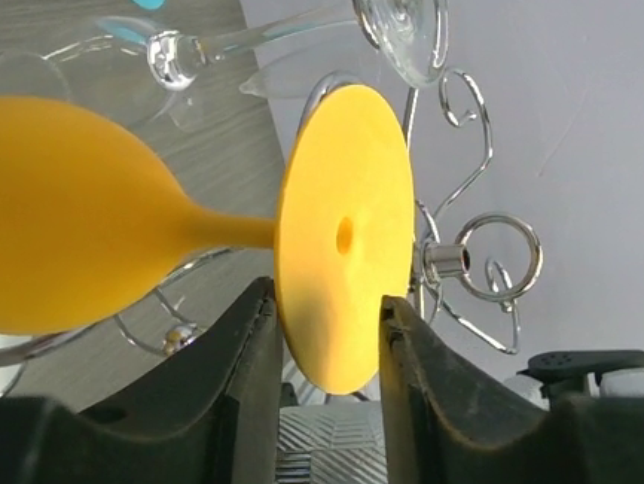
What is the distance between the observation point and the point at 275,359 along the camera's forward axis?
4.82 inches

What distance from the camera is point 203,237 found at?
0.174 meters

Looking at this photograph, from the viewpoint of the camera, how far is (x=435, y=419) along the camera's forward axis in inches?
2.88

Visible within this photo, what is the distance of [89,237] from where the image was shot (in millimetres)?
176

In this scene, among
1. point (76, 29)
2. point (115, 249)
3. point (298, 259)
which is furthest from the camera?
point (76, 29)

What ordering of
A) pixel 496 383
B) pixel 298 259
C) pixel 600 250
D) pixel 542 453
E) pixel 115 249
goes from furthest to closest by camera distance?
1. pixel 600 250
2. pixel 115 249
3. pixel 298 259
4. pixel 496 383
5. pixel 542 453

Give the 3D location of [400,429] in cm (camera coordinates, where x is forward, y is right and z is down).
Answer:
(9.3, 1.1, 2.7)

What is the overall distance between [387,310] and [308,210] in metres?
0.032

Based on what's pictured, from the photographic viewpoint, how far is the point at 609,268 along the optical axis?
0.789 metres

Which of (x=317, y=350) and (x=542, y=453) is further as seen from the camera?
(x=317, y=350)

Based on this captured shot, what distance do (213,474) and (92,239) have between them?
12.3 centimetres

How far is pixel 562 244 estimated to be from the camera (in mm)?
798

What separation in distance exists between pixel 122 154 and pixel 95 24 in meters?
0.431

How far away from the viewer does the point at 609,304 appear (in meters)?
0.808

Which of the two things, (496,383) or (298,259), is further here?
(298,259)

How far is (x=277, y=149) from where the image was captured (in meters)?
0.832

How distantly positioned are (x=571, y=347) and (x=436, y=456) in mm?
861

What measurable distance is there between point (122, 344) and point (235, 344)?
0.479 metres

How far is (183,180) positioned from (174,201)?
1.596ft

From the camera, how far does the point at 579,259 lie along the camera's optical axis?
79.7 centimetres

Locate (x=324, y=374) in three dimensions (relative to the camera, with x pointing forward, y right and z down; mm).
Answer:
(148, 1, 30)

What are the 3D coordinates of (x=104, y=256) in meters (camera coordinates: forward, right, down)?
(0.177, -0.059, 0.004)
